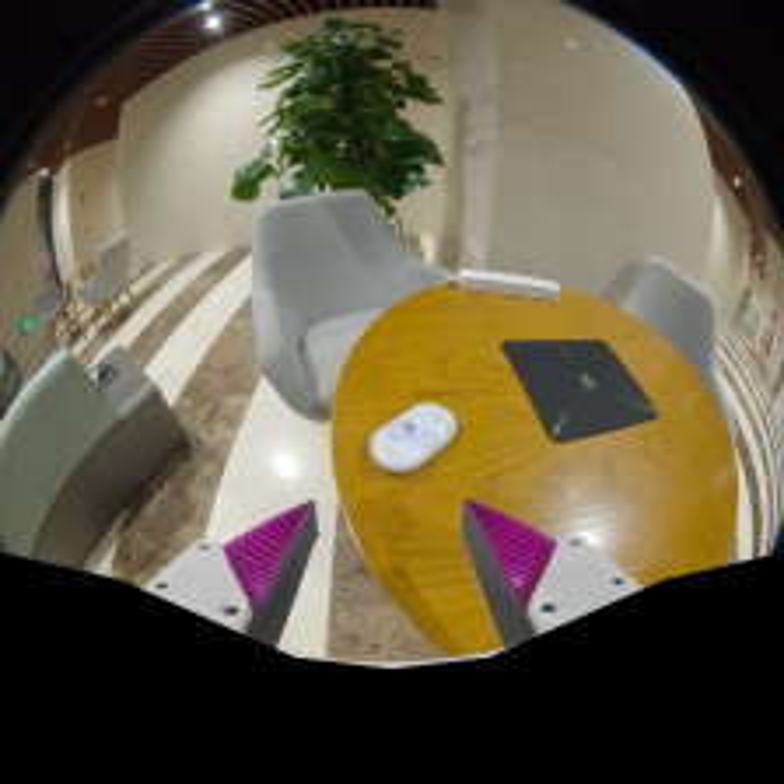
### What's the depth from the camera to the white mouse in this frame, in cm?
Around 30.5 cm.

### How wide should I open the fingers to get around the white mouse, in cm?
Around 4.8 cm.

